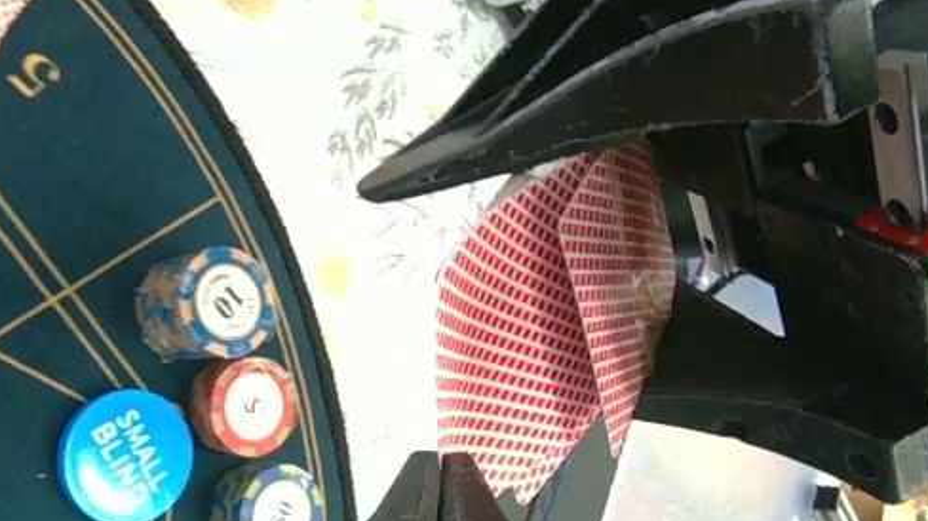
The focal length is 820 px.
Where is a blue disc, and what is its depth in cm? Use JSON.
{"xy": [124, 438], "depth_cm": 29.6}
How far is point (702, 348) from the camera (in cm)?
21.4
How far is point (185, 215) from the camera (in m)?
0.325
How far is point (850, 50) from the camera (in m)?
0.131
